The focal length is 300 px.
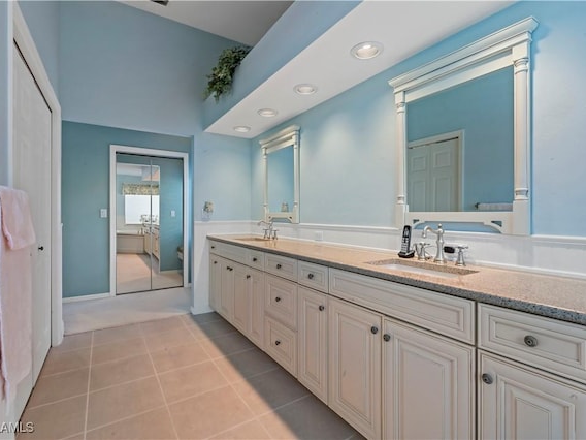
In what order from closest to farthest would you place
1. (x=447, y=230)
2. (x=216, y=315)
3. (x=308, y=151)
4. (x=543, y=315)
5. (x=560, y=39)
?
(x=543, y=315) < (x=560, y=39) < (x=447, y=230) < (x=308, y=151) < (x=216, y=315)

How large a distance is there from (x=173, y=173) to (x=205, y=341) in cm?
280

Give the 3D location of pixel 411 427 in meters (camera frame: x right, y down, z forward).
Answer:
(0.49, 0.86, 1.26)

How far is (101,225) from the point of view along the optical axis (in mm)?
4121

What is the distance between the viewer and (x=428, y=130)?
180 centimetres

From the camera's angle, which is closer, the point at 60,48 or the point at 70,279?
the point at 60,48

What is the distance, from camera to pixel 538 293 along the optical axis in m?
0.98

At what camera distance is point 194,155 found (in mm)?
3461

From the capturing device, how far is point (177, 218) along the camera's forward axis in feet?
15.6

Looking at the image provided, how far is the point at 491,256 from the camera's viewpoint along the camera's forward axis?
4.84 feet

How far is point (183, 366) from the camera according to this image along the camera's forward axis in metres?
2.31

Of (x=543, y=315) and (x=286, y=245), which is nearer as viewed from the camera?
(x=543, y=315)

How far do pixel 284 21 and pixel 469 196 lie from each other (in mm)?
1577

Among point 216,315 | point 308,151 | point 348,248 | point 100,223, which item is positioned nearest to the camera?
point 348,248

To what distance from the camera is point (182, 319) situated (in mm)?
3314

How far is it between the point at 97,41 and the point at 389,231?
347 centimetres

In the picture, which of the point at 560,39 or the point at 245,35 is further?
the point at 245,35

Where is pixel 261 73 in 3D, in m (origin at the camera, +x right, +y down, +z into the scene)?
(-0.23, -1.08, 2.24)

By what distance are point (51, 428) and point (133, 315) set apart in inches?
73.6

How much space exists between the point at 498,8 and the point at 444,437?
73.2 inches

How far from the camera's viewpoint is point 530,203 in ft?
4.39

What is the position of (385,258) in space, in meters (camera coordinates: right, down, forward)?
(0.55, 0.23, 1.80)

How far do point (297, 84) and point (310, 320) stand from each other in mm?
1646
